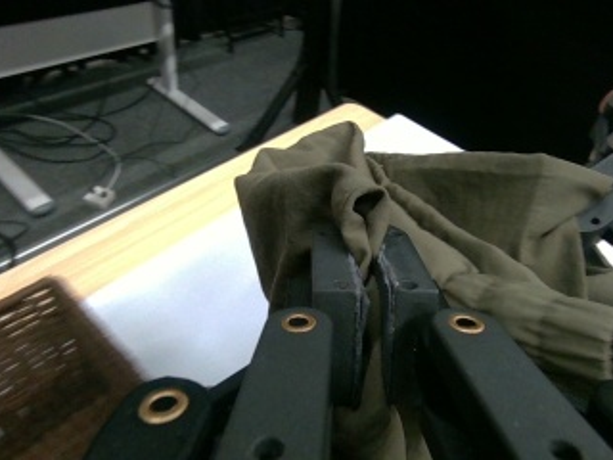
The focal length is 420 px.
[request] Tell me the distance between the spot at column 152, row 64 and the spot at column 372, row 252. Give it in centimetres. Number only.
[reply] 225.0
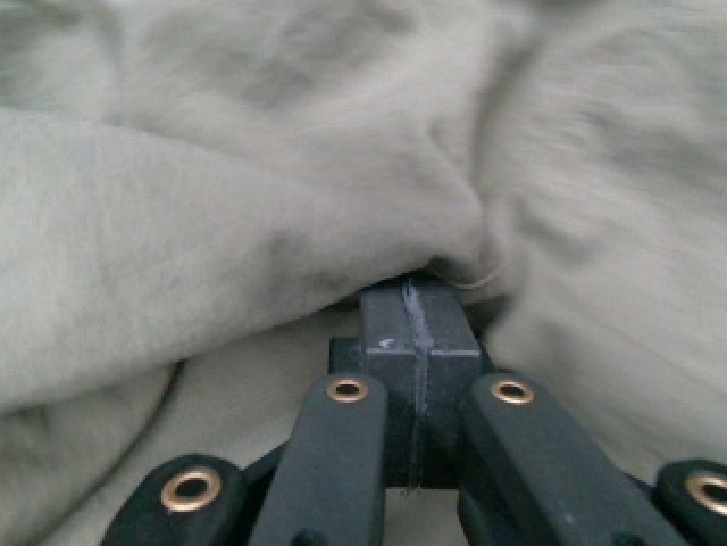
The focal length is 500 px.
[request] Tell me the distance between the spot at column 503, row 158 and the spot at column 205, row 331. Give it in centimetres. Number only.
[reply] 10.9
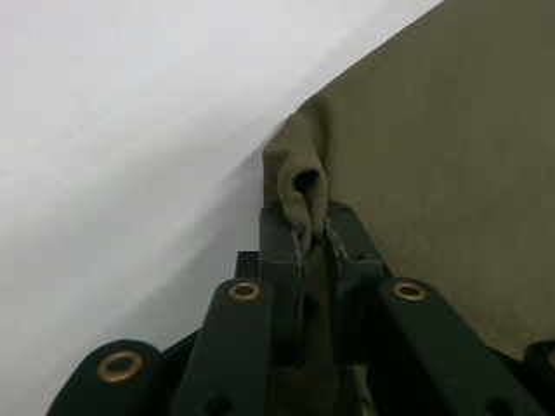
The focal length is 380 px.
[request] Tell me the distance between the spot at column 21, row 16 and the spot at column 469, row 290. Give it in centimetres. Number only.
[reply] 18.2
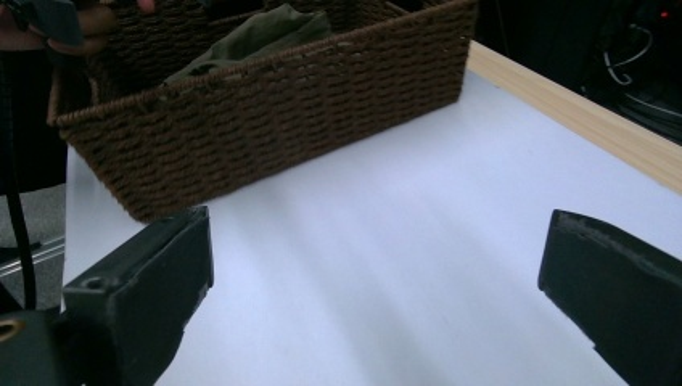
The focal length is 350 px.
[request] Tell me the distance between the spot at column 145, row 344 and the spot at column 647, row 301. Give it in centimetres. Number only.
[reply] 9.1
